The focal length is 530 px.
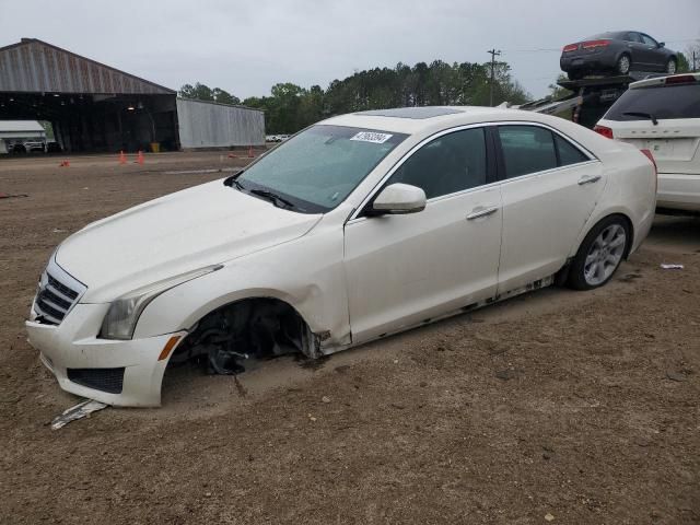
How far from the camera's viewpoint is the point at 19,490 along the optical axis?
2.38 m

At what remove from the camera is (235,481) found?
2.42 meters

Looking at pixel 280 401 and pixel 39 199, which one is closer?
pixel 280 401

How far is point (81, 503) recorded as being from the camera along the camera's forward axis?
230 centimetres

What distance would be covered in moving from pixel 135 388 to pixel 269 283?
0.90m

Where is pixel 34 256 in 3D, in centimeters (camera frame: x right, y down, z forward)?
(-370, -7, 626)

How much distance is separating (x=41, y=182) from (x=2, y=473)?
51.8ft

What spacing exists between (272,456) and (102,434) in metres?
0.91

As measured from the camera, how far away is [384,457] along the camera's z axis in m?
2.57

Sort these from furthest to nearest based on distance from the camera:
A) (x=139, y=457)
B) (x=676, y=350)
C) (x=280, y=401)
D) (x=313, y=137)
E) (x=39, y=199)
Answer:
(x=39, y=199), (x=313, y=137), (x=676, y=350), (x=280, y=401), (x=139, y=457)

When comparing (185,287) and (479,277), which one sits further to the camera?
(479,277)

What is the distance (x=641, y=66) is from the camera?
12.6m

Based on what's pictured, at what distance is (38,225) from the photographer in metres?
8.23

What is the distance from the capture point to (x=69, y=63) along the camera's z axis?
120ft

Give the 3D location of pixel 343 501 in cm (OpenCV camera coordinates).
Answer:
(-3, 103, 230)

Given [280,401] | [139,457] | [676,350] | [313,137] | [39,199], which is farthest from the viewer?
[39,199]

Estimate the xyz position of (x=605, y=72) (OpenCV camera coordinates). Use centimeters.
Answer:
(590, -438, 1234)

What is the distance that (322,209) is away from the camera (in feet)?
10.9

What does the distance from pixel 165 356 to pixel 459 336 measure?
81.3 inches

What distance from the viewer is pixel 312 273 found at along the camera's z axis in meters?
3.11

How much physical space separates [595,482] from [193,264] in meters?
2.23

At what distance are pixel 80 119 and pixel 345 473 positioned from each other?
193ft

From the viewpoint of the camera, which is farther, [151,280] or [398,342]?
[398,342]
